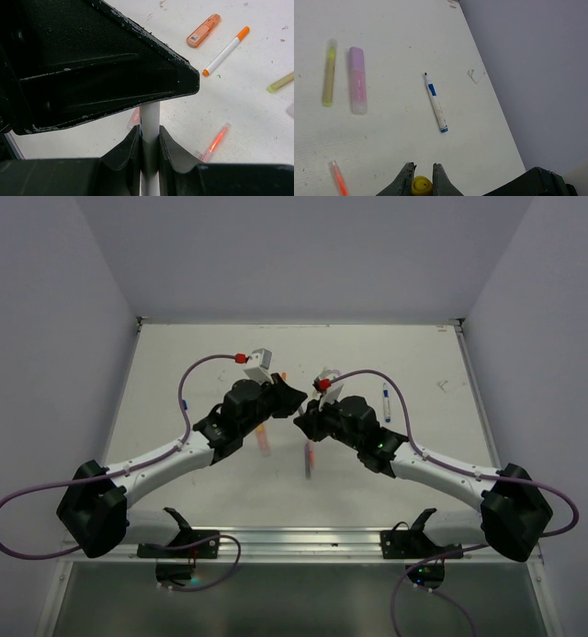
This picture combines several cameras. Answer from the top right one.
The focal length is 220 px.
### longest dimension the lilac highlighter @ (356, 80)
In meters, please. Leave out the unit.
0.120

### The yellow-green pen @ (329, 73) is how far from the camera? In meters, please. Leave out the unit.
0.344

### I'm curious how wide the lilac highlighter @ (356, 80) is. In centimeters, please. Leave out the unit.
2.6

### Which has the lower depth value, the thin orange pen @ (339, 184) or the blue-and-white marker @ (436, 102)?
thin orange pen

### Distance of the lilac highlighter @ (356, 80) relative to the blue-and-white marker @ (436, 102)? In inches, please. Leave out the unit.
6.9

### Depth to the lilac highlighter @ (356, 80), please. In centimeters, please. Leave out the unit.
36.5

